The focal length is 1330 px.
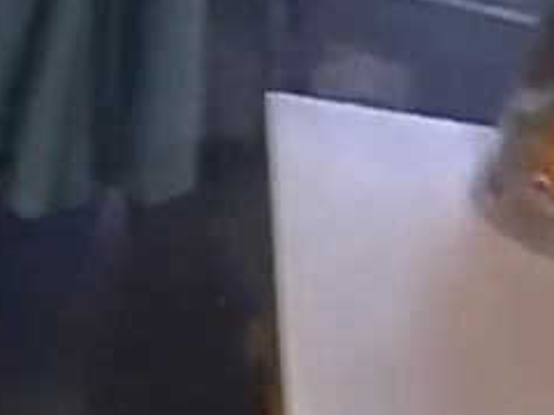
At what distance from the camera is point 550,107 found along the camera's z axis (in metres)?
0.59

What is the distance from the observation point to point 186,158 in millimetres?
1015

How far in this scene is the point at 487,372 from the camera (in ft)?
1.93

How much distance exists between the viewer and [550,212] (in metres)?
0.62

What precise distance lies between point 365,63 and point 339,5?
72 millimetres

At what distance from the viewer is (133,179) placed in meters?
1.02

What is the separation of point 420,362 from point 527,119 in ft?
0.40

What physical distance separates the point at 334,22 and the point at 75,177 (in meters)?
0.32

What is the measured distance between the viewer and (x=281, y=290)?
21.97 inches

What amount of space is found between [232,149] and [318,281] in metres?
0.49

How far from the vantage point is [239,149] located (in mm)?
1034

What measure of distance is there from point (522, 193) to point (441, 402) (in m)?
0.11

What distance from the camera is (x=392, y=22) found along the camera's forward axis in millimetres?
1206

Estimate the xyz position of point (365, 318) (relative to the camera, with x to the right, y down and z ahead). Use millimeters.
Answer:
(38, 48, 575)

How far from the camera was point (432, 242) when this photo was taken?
60.3cm

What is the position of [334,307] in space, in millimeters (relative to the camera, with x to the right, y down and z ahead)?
(24, 42, 569)

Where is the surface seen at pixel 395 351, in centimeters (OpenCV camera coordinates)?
(5.0, 6.1, 57.5)

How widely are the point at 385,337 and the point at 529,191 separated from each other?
0.10 m
